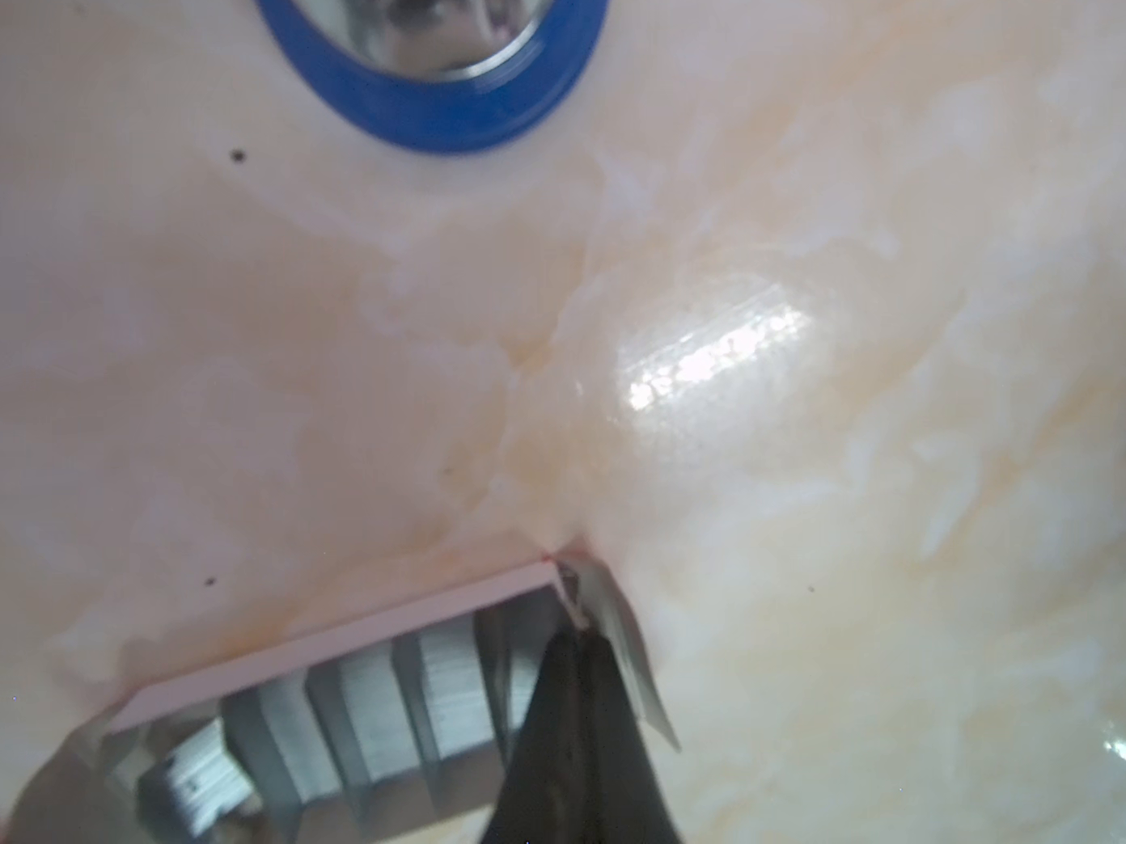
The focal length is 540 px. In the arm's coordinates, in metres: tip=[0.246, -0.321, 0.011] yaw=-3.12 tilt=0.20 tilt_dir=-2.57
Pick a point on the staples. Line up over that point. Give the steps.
Staples: at (366, 705)
Spot straight below the gripper: (567, 649)
Error right in the picture ~ -0.034 m
Error up in the picture ~ 0.002 m
Picture right, in the arm's axes = (cos(yaw), sin(yaw)) = (cos(-3.12), sin(-3.12)) = (-1.000, -0.022)
Picture up, in the arm's axes = (-sin(yaw), cos(yaw)) = (0.022, -1.000)
Move = error right * picture right + error up * picture up = -0.034 * (-1.000, -0.022) + 0.002 * (0.022, -1.000) = (0.034, -0.001) m
Goal = tip + move = (0.246, -0.321) + (0.034, -0.001) = (0.280, -0.322) m
Length of the move = sqrt(0.034**2 + (-0.001)**2) = 0.034 m
Lined up already (within 0.02 m)? 0.034 >= 0.02, so no
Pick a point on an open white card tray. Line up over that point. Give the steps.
Open white card tray: at (339, 643)
Spot straight below the gripper: (567, 649)
Error right in the picture ~ -0.037 m
Error up in the picture ~ 0.012 m
Picture right, in the arm's axes = (cos(yaw), sin(yaw)) = (cos(-3.12), sin(-3.12)) = (-1.000, -0.022)
Picture up, in the arm's axes = (-sin(yaw), cos(yaw)) = (0.022, -1.000)
Move = error right * picture right + error up * picture up = -0.037 * (-1.000, -0.022) + 0.012 * (0.022, -1.000) = (0.037, -0.011) m
Goal = tip + move = (0.246, -0.321) + (0.037, -0.011) = (0.283, -0.332) m
Length of the move = sqrt(0.037**2 + (-0.011)**2) = 0.039 m
Lined up already (within 0.02 m)? 0.039 >= 0.02, so no
